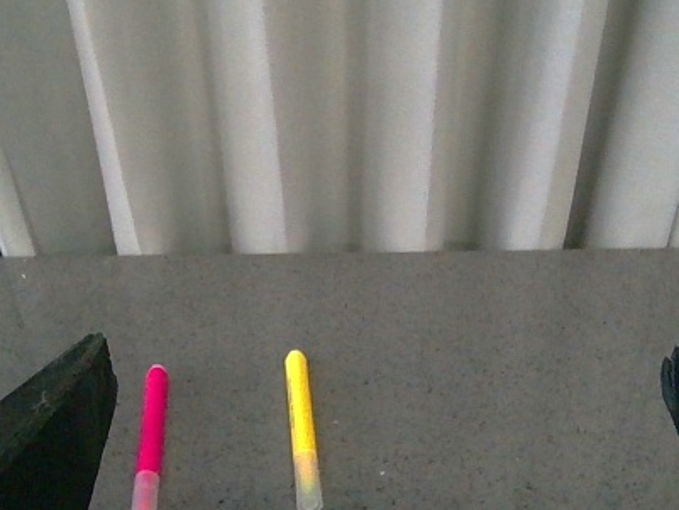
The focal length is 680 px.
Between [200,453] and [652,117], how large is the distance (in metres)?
0.471

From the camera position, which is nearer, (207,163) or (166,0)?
(166,0)

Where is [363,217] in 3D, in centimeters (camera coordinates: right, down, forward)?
(2.4, -3.9, 70.2)

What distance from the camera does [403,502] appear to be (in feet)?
1.398

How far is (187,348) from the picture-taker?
1.805 feet

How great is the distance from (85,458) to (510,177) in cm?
61.3

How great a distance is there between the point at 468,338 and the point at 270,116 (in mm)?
253

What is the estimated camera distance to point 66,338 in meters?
0.563

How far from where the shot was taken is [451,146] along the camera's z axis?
621 mm

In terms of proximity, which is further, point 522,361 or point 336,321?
point 336,321

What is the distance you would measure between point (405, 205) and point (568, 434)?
10.54 inches

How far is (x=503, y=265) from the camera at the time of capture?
64.6 cm

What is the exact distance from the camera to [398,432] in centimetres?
47.2

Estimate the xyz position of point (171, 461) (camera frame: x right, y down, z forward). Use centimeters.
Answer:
(-11.1, 13.6, 45.1)

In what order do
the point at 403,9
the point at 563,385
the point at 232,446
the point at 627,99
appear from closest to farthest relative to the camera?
1. the point at 232,446
2. the point at 563,385
3. the point at 403,9
4. the point at 627,99

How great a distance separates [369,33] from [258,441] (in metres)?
0.354

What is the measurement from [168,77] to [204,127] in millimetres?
62

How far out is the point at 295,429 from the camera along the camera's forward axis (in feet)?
1.515

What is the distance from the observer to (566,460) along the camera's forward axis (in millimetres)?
453

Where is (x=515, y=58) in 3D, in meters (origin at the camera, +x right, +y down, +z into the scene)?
(0.160, -0.178, 0.603)

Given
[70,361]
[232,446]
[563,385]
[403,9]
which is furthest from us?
[403,9]

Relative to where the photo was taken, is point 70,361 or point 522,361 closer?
point 70,361

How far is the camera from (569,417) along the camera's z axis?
0.485 metres
